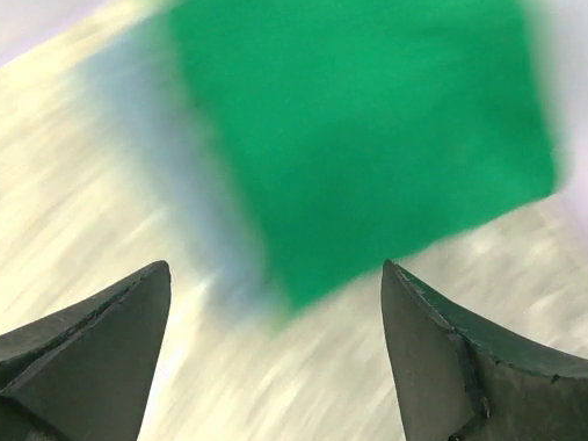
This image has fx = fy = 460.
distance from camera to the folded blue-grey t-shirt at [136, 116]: 11.9 in
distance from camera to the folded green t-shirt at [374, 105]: 12.1 in
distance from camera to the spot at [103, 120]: 11.8 in
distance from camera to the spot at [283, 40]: 11.9 in
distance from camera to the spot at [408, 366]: 4.6 in
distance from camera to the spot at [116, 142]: 11.8 in
